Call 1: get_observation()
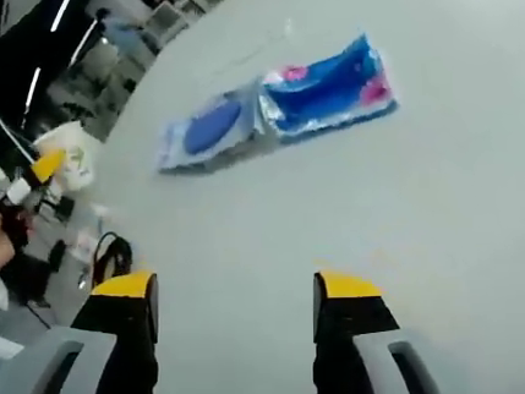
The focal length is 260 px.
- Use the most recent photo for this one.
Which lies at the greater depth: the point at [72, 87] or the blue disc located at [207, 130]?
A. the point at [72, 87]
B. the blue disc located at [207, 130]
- A. the point at [72, 87]
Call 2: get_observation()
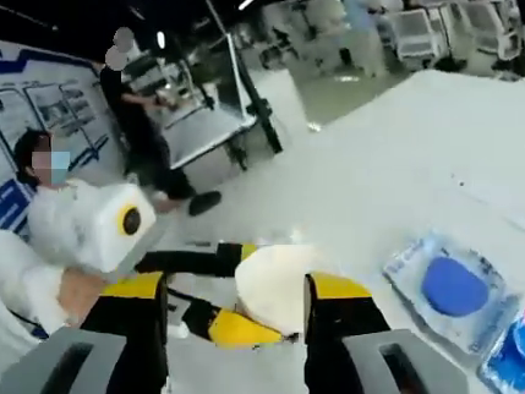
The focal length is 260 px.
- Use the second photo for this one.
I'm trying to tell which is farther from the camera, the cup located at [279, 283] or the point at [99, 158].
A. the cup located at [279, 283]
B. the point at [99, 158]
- B. the point at [99, 158]
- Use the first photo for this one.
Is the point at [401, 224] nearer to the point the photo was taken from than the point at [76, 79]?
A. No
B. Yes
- B. Yes
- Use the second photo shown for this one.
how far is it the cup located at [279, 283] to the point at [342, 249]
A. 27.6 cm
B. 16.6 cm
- A. 27.6 cm
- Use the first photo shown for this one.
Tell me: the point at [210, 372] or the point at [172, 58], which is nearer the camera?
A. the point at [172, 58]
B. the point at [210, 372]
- B. the point at [210, 372]
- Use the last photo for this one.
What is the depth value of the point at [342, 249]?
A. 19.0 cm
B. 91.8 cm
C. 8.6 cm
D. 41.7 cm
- D. 41.7 cm
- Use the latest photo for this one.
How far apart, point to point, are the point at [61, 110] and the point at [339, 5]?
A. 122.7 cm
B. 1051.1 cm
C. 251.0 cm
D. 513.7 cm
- D. 513.7 cm
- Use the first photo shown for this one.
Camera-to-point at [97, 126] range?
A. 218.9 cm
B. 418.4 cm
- B. 418.4 cm
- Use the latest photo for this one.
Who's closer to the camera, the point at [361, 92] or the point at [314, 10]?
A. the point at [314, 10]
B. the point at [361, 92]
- B. the point at [361, 92]
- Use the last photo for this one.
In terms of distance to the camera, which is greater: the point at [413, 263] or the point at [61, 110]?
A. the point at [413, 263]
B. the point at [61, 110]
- B. the point at [61, 110]
